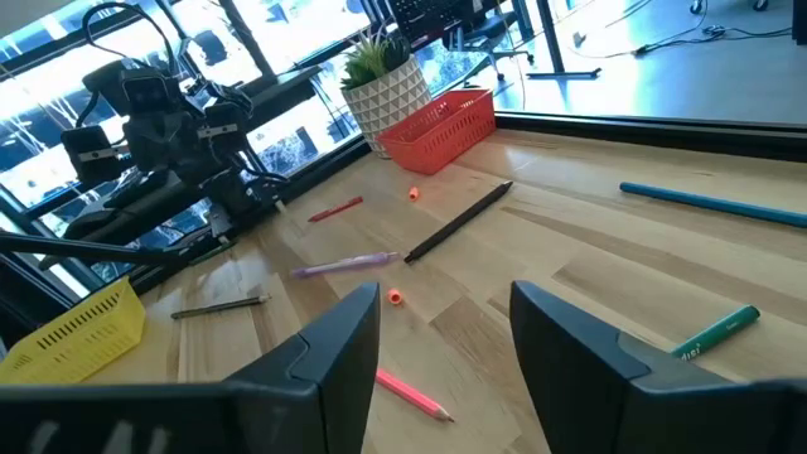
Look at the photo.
I need to line up with the blue pencil. How far sideways? I need it in inches. -> right: 8.8 inches
How far does the pen at x=502, y=188 sit to either side of the jaws? I need it in inches. -> right: 3.3 inches
Which way and how far, horizontally and vertically, to line the fingers up with the short teal stick? I need it in inches. -> right: 6.5 inches, then down: 2.6 inches
Report the distance the orange bin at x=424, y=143 lies ahead of the fingertips along the gripper's heading. I need it in inches. -> 17.1 inches
Distance of the blue pencil from the lens? I need it in inches. -> 10.4 inches
